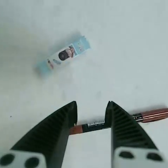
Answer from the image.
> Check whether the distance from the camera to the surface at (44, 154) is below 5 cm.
no
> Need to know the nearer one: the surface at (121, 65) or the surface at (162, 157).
the surface at (162, 157)
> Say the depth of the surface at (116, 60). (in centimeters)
21.1 cm
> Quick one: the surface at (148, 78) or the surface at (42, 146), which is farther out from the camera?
the surface at (148, 78)
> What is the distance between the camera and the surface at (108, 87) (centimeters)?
21.7 cm
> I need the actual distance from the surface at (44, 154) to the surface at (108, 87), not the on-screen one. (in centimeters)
14.8 cm
